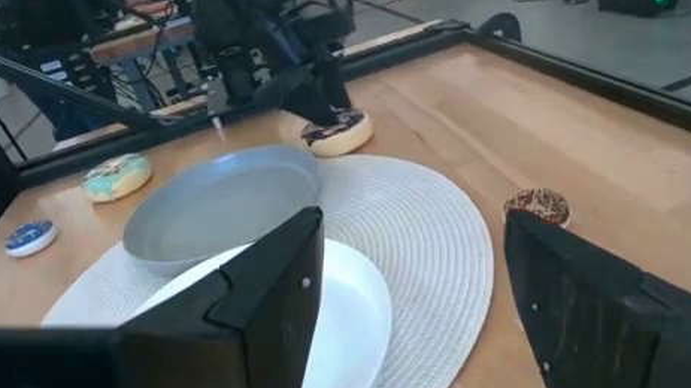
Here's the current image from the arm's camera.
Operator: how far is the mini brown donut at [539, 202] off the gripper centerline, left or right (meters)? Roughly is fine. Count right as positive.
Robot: 0.11
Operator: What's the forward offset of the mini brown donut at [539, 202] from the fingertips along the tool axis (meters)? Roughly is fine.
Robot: 0.23
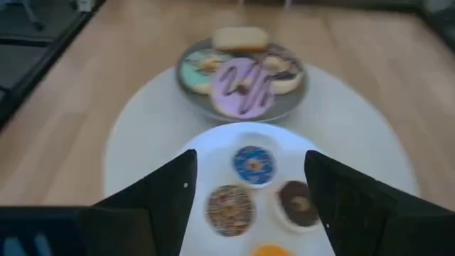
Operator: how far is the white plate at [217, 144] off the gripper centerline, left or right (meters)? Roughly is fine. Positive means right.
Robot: -0.02
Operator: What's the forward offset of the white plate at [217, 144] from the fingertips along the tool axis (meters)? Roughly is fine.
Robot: 0.15
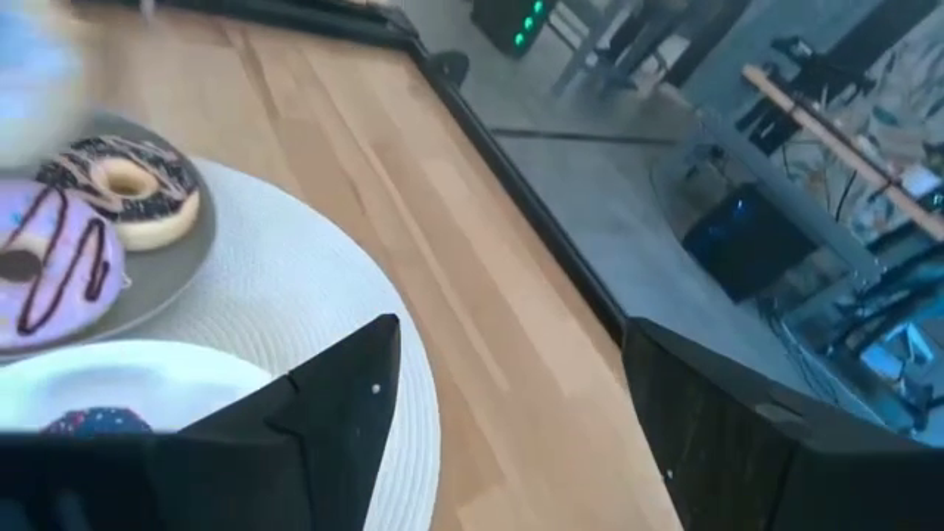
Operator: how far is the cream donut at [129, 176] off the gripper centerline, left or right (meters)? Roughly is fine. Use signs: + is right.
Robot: -0.22
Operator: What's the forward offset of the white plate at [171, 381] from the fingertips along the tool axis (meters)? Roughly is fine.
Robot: 0.12
